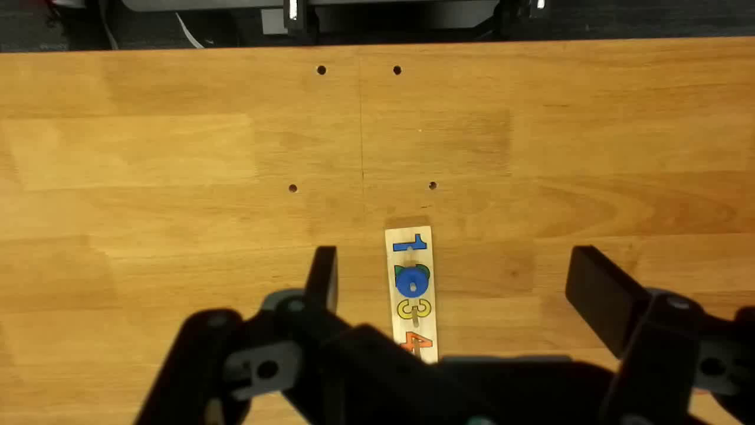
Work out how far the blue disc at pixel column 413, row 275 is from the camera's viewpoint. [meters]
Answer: 0.515 meters
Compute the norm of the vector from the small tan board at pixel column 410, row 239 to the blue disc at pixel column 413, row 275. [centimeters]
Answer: 4.3 centimeters
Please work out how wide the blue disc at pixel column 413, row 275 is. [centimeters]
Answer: 3.9 centimeters
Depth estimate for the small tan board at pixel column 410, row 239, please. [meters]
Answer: 0.509 meters
